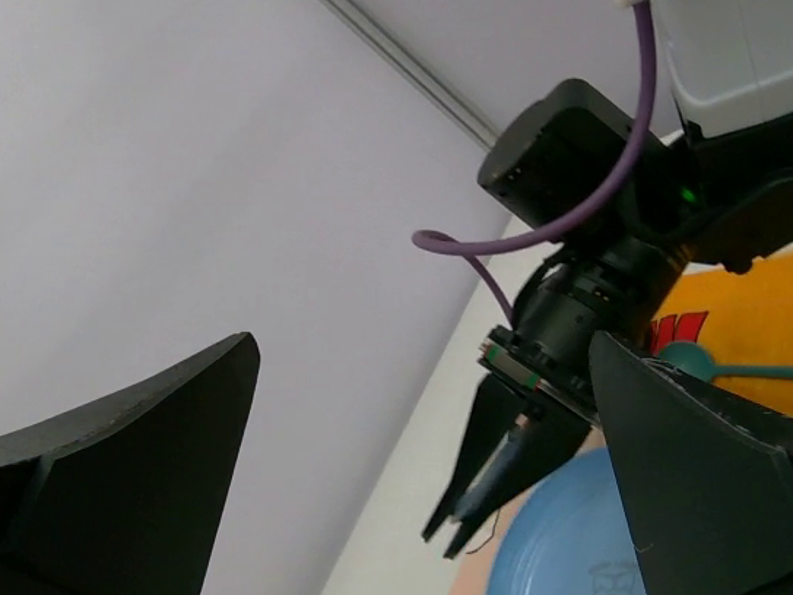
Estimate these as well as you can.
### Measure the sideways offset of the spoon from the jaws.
19.1 centimetres right.

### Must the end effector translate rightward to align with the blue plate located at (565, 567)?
Yes.

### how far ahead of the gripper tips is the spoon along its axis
14.8 centimetres.

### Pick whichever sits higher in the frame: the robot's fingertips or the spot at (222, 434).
The robot's fingertips.

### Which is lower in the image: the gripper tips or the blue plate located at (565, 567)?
The blue plate located at (565, 567).

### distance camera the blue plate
40.8 centimetres.

